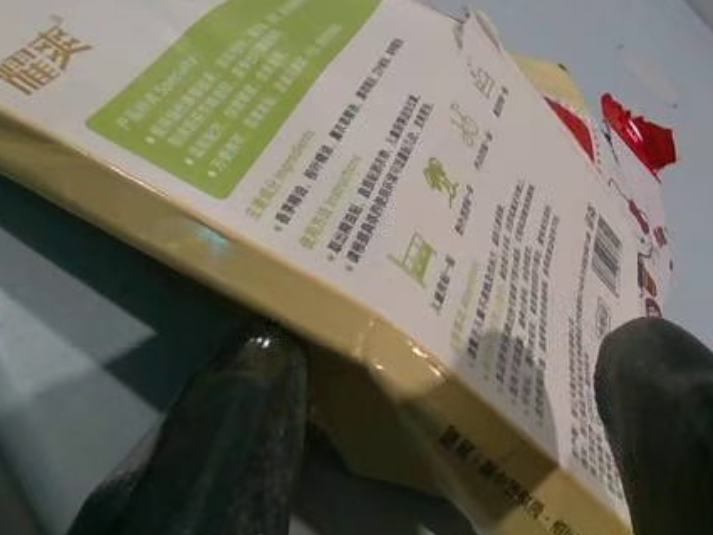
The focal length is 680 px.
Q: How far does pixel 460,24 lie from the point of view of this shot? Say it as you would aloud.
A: seven inches
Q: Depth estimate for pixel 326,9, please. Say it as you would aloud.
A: six inches
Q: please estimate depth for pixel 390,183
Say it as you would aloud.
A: five inches
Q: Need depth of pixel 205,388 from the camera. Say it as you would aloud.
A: three inches
